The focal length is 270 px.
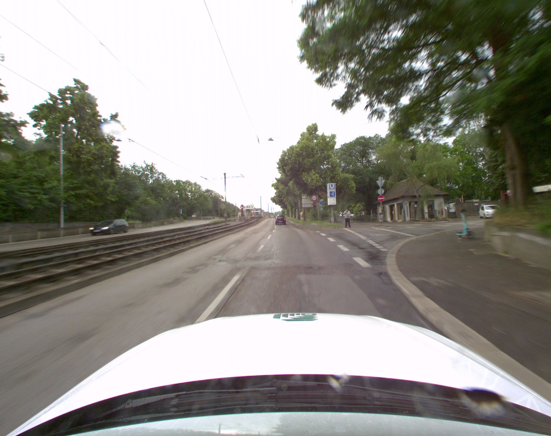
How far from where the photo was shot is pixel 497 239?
776 centimetres

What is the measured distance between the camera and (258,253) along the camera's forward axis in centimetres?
995

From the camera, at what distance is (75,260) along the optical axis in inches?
355

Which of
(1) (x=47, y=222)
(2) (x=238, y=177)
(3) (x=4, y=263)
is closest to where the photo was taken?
(3) (x=4, y=263)

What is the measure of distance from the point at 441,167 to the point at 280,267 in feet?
86.8

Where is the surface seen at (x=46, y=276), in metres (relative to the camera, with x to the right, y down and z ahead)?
(-5.05, 1.28, 6.29)

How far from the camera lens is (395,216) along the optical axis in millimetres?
35709

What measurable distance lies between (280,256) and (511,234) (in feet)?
21.8

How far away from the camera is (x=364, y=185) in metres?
43.7

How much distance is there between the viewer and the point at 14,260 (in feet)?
31.6

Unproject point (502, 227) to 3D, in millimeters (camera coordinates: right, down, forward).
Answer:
(6477, 278, 7183)

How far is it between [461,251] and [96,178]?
39.9m

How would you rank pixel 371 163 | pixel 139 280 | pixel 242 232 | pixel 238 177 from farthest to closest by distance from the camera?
pixel 371 163 > pixel 238 177 > pixel 242 232 > pixel 139 280

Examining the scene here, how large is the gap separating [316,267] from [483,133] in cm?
555

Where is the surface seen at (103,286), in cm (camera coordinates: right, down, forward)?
(-360, 142, 589)

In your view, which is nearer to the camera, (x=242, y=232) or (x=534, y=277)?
(x=534, y=277)

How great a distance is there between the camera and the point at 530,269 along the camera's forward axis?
5.33 meters

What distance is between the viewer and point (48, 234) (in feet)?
76.1

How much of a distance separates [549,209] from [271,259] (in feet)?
26.5

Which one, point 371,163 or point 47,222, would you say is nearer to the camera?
point 47,222

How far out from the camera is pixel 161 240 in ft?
54.3

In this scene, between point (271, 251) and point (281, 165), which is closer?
point (271, 251)

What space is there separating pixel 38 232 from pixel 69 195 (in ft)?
20.5
